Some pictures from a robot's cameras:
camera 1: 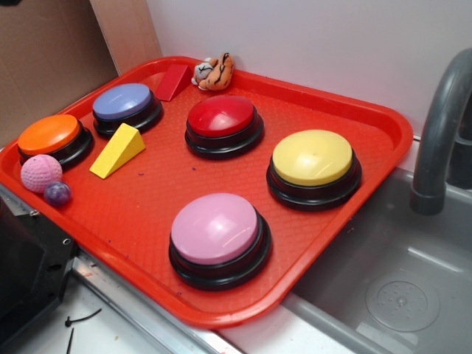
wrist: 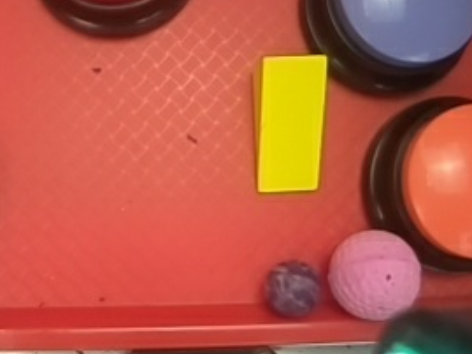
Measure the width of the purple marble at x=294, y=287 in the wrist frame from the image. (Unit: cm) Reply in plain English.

My estimate is 2.5 centimeters.

